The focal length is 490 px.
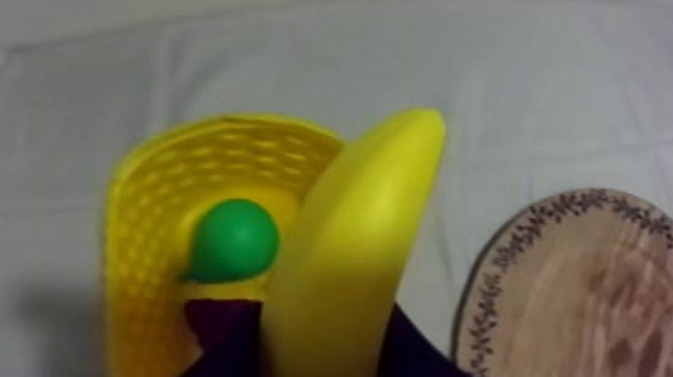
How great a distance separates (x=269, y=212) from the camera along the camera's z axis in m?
0.423

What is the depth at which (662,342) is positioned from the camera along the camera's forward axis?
40.1 centimetres

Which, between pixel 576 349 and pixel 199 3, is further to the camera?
pixel 199 3

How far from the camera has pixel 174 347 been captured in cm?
37.0

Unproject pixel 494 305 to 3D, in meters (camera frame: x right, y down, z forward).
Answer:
(0.145, 0.107, 0.420)

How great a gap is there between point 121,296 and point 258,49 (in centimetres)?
32.0

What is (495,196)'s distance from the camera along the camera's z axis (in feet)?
1.535

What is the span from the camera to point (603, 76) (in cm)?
52.7

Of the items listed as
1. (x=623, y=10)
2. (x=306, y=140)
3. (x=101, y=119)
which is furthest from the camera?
(x=623, y=10)

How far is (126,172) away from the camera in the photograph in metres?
0.352

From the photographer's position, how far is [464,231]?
1.493 ft

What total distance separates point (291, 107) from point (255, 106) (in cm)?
3.8

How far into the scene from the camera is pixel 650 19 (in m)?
0.570

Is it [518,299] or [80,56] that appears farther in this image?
[80,56]

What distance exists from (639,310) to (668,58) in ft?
1.176

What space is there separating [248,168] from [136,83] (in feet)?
0.657

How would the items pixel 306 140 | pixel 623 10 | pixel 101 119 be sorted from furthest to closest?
pixel 623 10
pixel 101 119
pixel 306 140

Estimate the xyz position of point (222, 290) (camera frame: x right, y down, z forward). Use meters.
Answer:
(-0.095, 0.086, 0.396)

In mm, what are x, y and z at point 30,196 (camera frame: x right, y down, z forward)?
(-332, 10, 457)

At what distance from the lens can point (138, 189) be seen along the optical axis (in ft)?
1.189

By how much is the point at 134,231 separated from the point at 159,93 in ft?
0.670

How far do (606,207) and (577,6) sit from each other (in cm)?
29.0

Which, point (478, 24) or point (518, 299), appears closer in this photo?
point (518, 299)
